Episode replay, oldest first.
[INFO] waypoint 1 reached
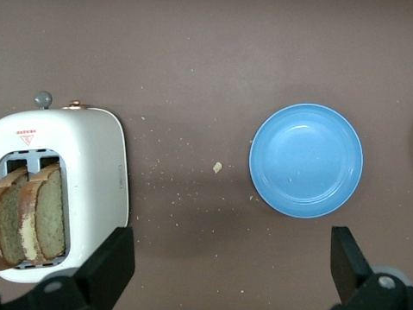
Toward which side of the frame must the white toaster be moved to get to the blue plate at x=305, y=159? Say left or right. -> right
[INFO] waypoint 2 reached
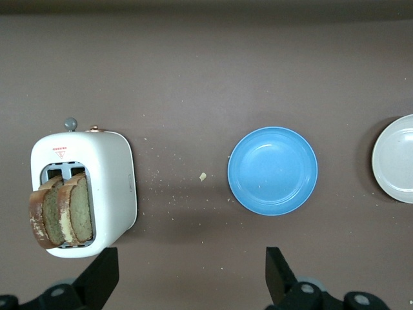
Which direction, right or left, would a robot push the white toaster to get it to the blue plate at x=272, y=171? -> right
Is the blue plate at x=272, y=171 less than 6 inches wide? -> nope
